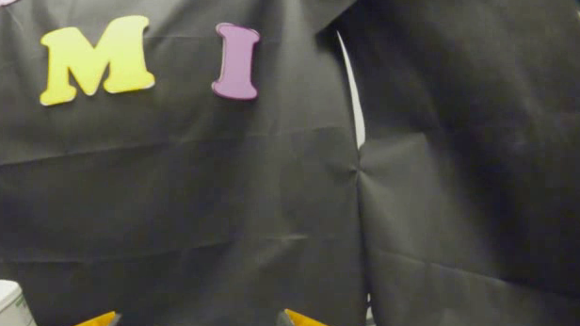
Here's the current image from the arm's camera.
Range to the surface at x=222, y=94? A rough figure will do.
Approx. 0.95 meters.
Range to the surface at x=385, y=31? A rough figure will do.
Approx. 0.70 meters.
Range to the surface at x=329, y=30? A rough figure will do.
Approx. 0.91 meters.
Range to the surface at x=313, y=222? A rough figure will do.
Approx. 1.03 meters.
